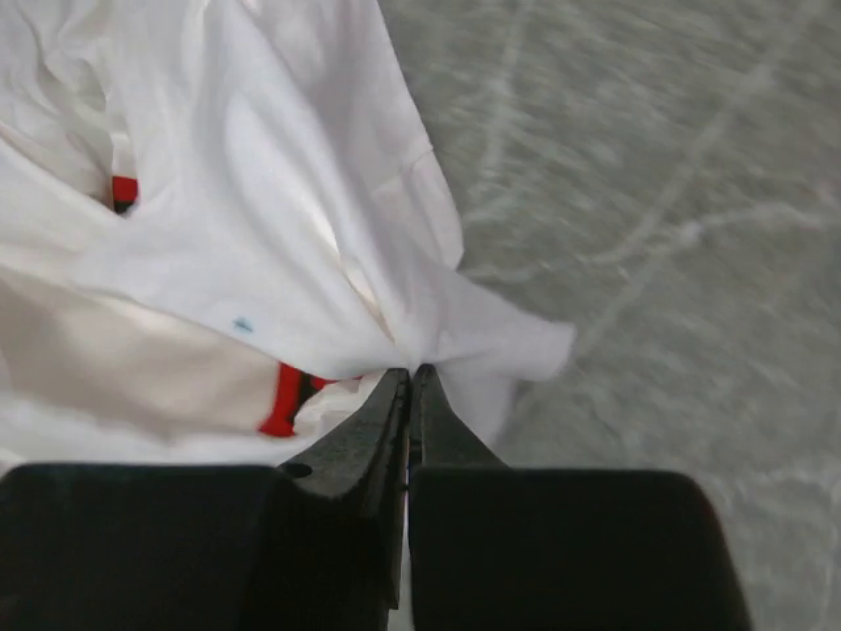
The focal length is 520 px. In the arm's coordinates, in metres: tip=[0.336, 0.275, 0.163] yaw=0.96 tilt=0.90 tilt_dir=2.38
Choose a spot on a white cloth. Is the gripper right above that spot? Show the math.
White cloth: at (291, 235)
Spot straight below the gripper: (377, 347)
Error right in the image ≈ -0.040 m
Error up in the image ≈ 0.048 m
Image right, in the arm's axes = (cos(yaw), sin(yaw)) = (cos(0.96), sin(0.96)) = (0.574, 0.819)
Image up, in the arm's axes = (-sin(yaw), cos(yaw)) = (-0.819, 0.574)
Move = error right · image right + error up · image up = -0.040 · (0.574, 0.819) + 0.048 · (-0.819, 0.574) = (-0.062, -0.005) m
Goal = tip + move = (0.336, 0.275) + (-0.062, -0.005) = (0.274, 0.270) m
Length of the move = √((-0.062)² + (-0.005)²) = 0.062 m
Lined up (within 0.02 m)? 0.062 ≥ 0.02, so no
